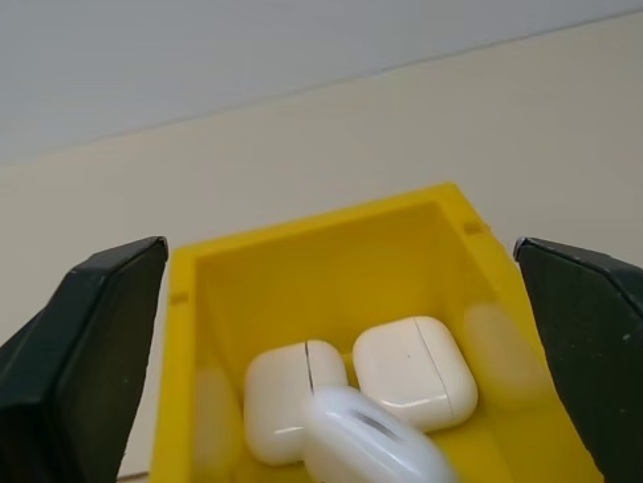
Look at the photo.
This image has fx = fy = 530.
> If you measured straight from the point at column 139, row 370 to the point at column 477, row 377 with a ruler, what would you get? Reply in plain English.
Roughly 0.156 meters in a straight line.
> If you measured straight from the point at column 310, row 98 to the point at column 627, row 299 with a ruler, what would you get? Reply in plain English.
Roughly 0.463 meters in a straight line.
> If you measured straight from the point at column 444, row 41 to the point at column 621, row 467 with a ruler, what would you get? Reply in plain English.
Roughly 0.482 meters in a straight line.
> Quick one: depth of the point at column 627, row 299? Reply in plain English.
Somewhere near 0.074 meters.
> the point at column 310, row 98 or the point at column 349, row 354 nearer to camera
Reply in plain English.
The point at column 349, row 354, it seems.
